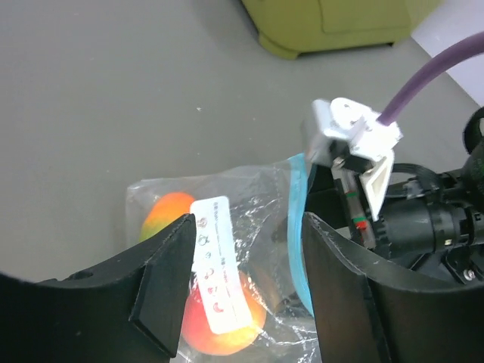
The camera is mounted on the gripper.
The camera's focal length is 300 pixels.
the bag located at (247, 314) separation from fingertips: 12.6 centimetres.
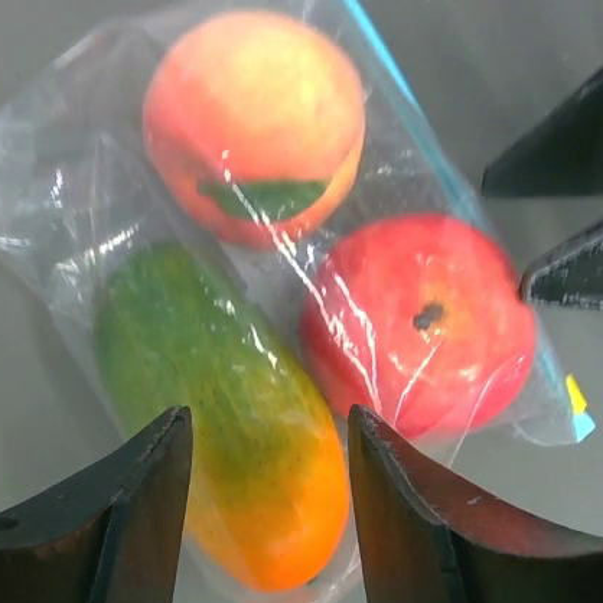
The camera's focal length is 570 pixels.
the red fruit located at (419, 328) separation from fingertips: 5.3 centimetres.
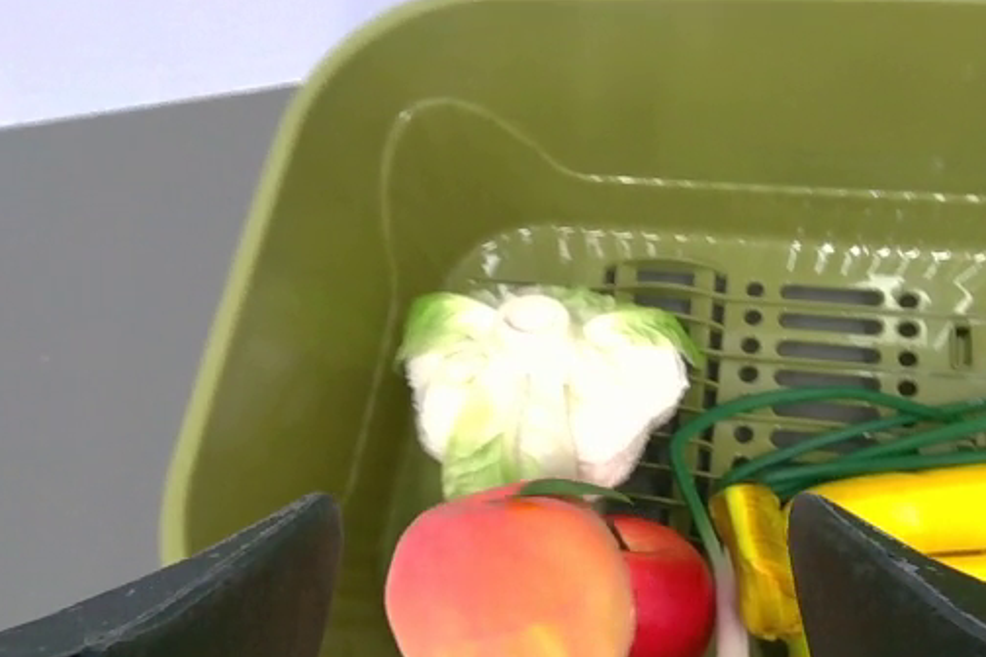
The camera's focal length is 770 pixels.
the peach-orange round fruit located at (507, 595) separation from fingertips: 8.7 centimetres.
